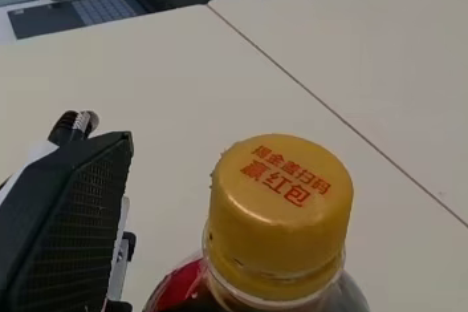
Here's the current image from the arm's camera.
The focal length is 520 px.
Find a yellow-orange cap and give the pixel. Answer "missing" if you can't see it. [277, 198]
